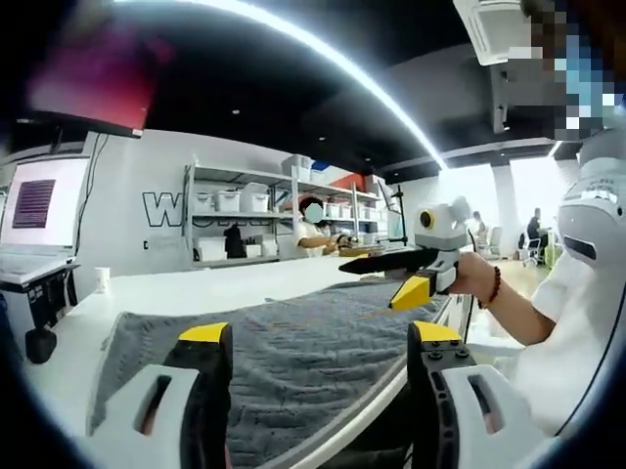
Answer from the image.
In this image, the depth of pixel x=284, y=334 is roughly 0.28 metres.
Pixel x=329, y=139 lies at roughly 3.51 metres from the camera.
The segment joining pixel x=361, y=385 and pixel x=329, y=139 has a length of 3.85 metres.
The distance separating pixel x=285, y=77 and pixel x=347, y=110 is roughly 1.19 metres.
The z-distance from the camera to pixel x=204, y=214 is 2.15 metres.
From the lens, pixel x=285, y=77 is about 1.92 metres away.
